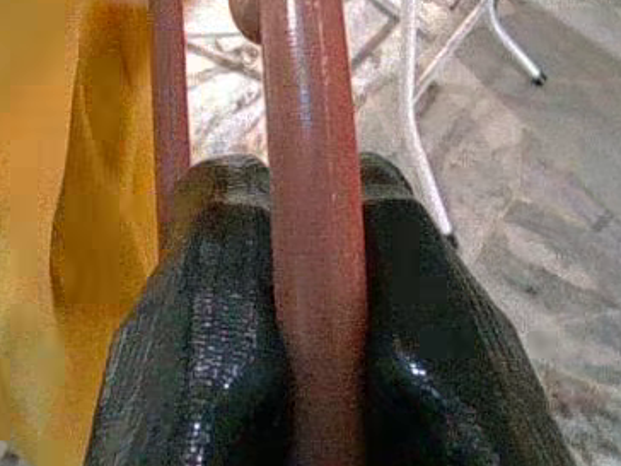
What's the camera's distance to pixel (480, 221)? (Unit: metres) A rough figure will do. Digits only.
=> 1.19
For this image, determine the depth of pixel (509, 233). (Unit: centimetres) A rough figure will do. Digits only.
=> 120
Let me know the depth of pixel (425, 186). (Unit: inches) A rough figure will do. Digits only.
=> 44
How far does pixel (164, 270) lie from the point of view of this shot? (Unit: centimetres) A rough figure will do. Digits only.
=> 7
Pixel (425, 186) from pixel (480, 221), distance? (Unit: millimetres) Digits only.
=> 134
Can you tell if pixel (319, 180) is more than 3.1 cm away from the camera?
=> yes
